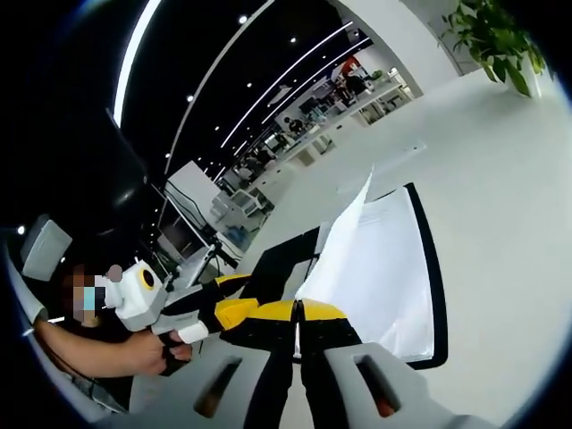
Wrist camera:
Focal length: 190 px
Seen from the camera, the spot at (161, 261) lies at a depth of 122.3 centimeters.
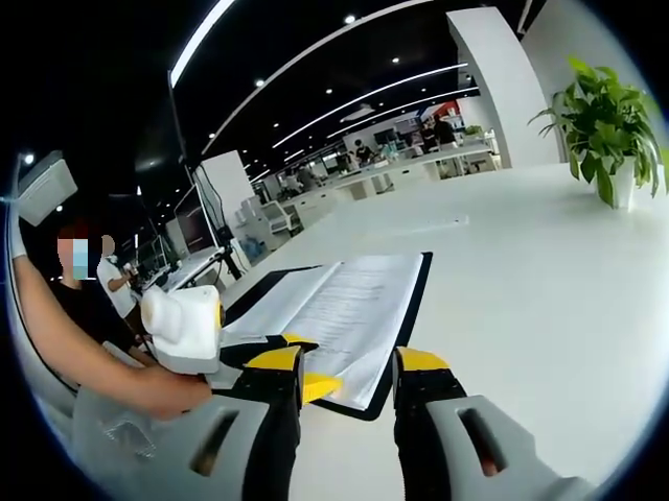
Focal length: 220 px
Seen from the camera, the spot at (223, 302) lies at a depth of 59.5 centimeters.
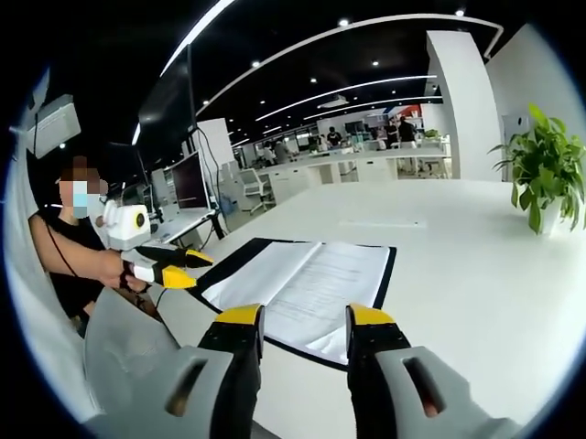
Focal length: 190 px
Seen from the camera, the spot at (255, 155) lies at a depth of 531.8 centimeters.
